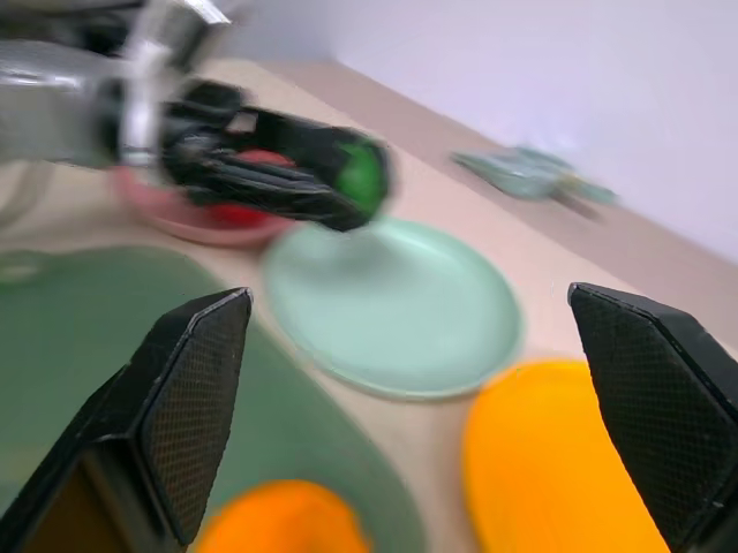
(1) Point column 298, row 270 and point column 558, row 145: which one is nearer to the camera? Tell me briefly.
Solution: The closer one is point column 298, row 270.
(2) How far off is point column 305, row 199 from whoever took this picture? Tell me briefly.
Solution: I'd say 249 mm.
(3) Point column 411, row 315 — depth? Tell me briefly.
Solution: Around 346 mm.
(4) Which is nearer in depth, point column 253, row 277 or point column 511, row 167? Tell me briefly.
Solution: Point column 253, row 277 is in front.
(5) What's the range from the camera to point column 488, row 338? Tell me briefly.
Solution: 329 mm or so.
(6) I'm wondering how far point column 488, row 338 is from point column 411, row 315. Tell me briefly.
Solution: That's roughly 59 mm.
